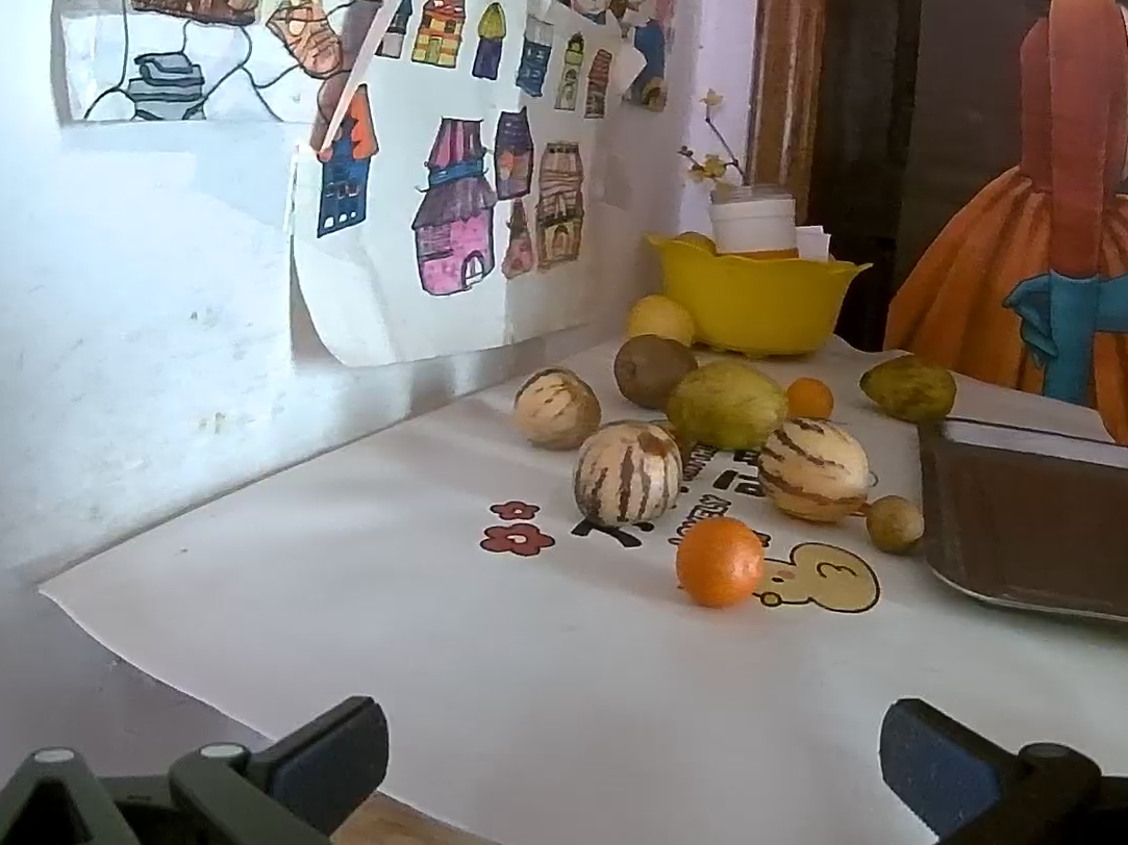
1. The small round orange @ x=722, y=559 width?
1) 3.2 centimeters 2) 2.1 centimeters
1)
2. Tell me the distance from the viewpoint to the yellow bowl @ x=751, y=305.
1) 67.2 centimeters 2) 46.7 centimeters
1)
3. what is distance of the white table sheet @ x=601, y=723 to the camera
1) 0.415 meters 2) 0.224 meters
2)
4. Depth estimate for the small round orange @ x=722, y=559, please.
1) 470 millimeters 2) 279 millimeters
2)
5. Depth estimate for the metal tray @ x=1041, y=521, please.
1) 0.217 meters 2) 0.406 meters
2)
